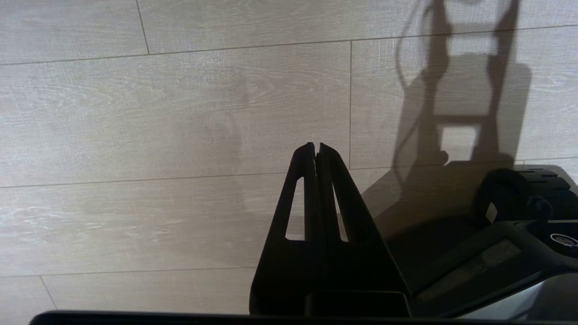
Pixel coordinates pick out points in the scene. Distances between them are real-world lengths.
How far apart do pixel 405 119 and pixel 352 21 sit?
0.164 metres

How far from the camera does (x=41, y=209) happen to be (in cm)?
52.8

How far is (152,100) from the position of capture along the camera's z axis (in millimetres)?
446

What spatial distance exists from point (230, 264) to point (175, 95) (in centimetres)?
32.6

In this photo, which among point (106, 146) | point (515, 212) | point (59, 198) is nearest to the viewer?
point (515, 212)

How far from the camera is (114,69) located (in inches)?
16.88

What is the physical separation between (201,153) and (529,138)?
522mm

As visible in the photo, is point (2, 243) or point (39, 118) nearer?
point (39, 118)

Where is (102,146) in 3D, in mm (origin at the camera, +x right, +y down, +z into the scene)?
(-307, -31, 476)

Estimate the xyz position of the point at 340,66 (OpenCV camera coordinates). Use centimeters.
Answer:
(7.2, -14.2, 42.3)

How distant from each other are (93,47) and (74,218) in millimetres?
313

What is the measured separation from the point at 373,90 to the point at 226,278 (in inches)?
17.46

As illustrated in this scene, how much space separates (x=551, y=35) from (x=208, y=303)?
0.734 meters

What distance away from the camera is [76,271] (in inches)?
22.90

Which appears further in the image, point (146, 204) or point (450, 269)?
point (146, 204)

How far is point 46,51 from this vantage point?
0.420 m

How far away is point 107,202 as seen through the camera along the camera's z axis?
1.701ft

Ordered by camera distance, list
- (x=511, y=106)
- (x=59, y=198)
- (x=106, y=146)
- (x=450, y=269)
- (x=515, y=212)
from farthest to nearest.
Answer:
(x=59, y=198) → (x=106, y=146) → (x=511, y=106) → (x=515, y=212) → (x=450, y=269)

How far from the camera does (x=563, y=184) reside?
39.1 centimetres

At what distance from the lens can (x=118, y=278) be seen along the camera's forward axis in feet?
1.929

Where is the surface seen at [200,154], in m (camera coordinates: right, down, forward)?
(-0.146, -0.017, 0.478)

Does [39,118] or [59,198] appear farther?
[59,198]

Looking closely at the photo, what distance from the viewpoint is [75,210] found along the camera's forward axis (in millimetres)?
526
